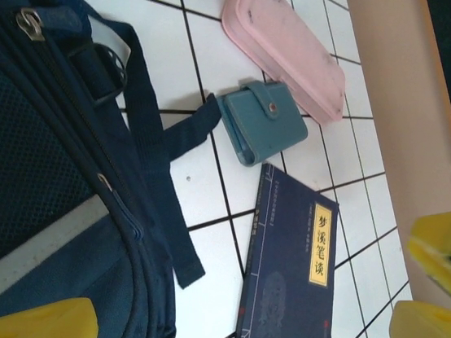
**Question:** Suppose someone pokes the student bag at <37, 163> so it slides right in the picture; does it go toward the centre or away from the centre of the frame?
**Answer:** Toward the centre.

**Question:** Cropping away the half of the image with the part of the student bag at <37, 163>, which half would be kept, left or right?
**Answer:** Right.

